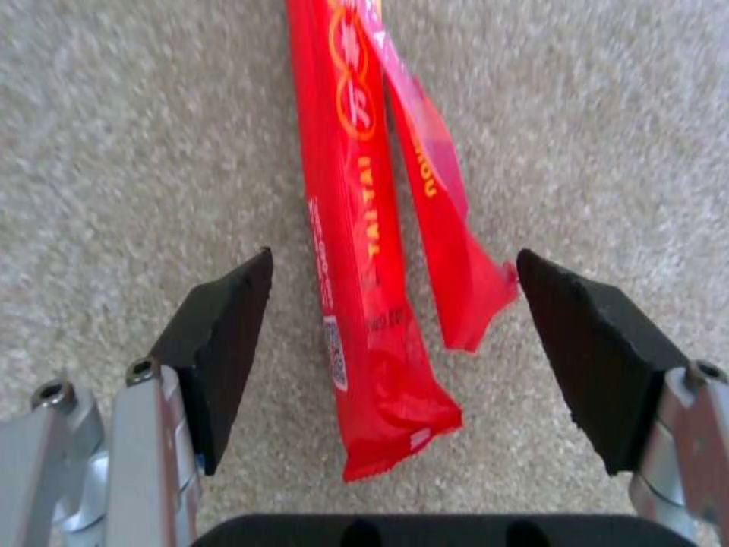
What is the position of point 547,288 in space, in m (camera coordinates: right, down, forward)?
(0.059, 0.004, 0.119)

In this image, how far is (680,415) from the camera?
0.250 feet

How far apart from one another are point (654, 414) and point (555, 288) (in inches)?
1.52

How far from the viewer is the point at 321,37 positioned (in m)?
0.136

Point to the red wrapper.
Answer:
[358, 251]

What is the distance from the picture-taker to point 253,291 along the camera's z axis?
0.118m

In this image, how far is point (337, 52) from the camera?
0.136 metres

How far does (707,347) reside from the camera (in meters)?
0.192

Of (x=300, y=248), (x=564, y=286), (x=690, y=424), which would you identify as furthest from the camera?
(x=300, y=248)

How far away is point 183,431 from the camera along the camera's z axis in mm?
78

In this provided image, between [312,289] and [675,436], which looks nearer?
[675,436]

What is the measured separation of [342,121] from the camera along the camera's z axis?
0.138 m

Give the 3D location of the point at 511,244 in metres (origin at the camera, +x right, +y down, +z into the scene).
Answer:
(0.069, -0.010, 0.174)

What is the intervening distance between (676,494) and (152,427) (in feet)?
0.357

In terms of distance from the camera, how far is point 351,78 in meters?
0.138

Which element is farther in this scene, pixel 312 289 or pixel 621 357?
pixel 312 289
